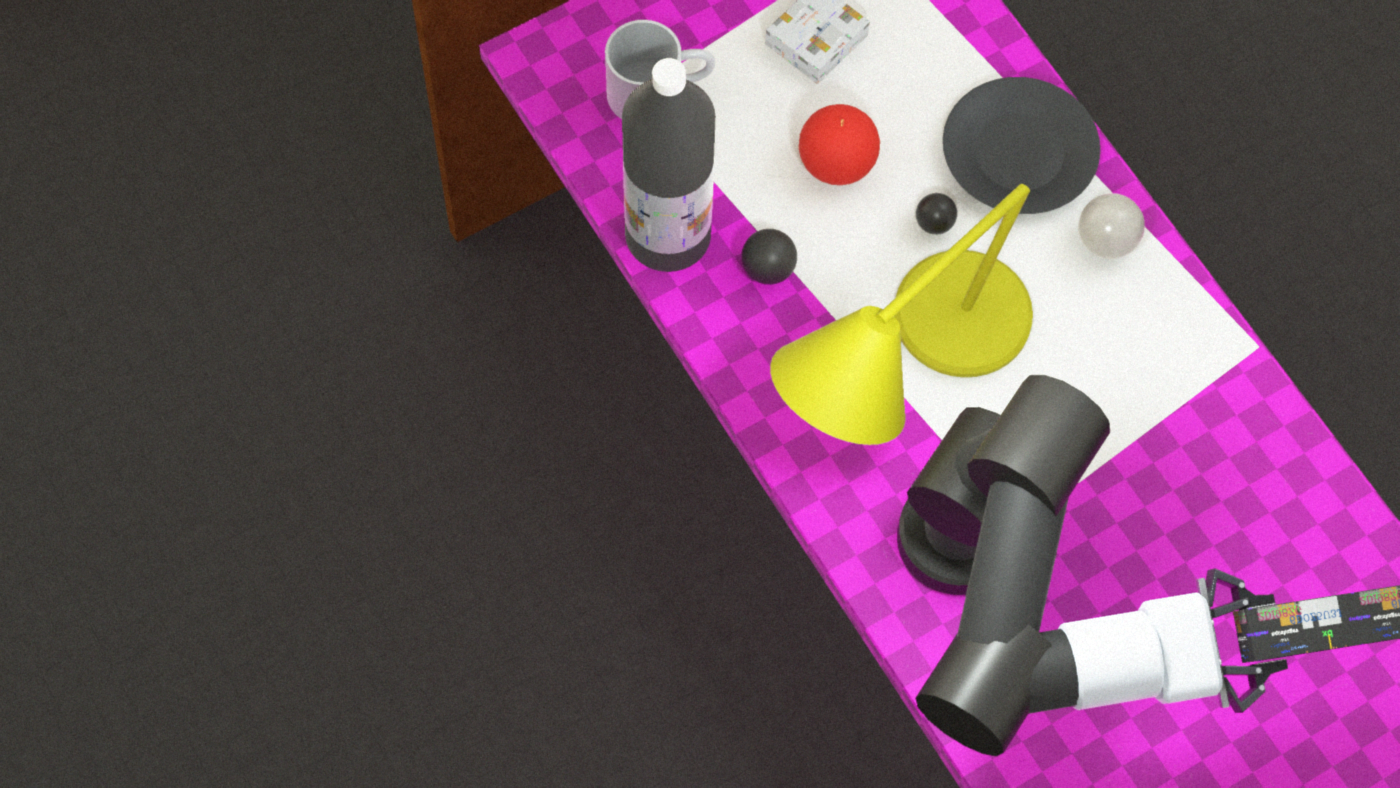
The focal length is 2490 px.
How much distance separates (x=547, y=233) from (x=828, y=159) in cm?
84.2

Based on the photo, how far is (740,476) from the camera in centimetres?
314.1

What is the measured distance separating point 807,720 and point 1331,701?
0.820 meters

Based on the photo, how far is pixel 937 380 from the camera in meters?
2.476

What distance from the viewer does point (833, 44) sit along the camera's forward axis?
102.38 inches

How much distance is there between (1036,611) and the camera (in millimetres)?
2102

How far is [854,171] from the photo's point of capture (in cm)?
251.5

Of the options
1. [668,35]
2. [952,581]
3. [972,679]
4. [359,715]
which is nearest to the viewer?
[972,679]

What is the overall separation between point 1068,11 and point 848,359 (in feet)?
4.434

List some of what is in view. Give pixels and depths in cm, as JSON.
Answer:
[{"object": "bottle", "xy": [668, 169], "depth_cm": 233.0}, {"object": "ball", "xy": [769, 256], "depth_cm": 247.0}]

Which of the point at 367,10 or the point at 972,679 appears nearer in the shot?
the point at 972,679

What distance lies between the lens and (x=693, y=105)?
2.291 m

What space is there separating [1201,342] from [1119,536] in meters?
0.230

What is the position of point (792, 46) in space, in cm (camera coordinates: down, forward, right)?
(-36.3, 259.9, 9.7)

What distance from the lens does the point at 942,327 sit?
248.0 centimetres

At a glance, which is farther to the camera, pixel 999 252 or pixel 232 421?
pixel 232 421

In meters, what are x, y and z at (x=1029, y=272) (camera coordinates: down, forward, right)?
(-0.124, 2.527, 0.335)

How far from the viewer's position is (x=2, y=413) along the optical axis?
124.51 inches
